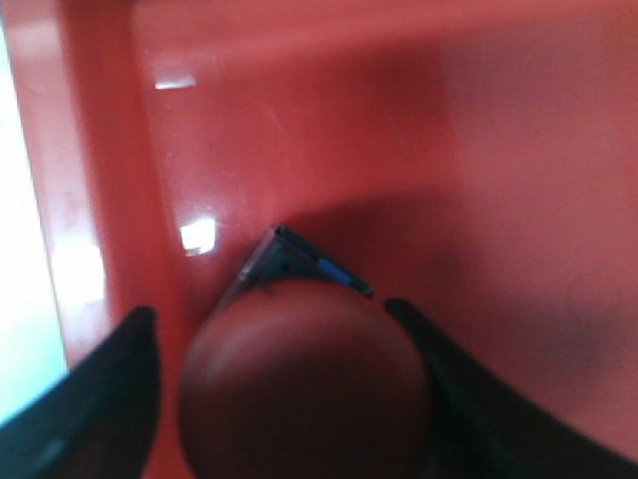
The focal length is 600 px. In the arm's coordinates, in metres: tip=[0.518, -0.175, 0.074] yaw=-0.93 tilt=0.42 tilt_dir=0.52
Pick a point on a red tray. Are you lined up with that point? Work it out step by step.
Red tray: at (440, 105)
Going straight down, the gripper lands at: (283, 350)
Error right in the picture ≈ 0.048 m
Error up in the picture ≈ 0.056 m
Picture right, in the arm's axes = (cos(yaw), sin(yaw)) = (cos(-0.93), sin(-0.93)) = (0.598, -0.802)
Picture up, in the arm's axes = (-sin(yaw), cos(yaw)) = (0.802, 0.598)
Move = error right · picture right + error up · picture up = 0.048 · (0.598, -0.802) + 0.056 · (0.802, 0.598) = (0.074, -0.005) m
New position = tip + move = (0.518, -0.175) + (0.074, -0.005) = (0.592, -0.180) m
Distance to move = √(0.074² + (-0.005)²) = 0.074 m
Lined up (within 0.02 m)? 0.074 ≥ 0.02, so no
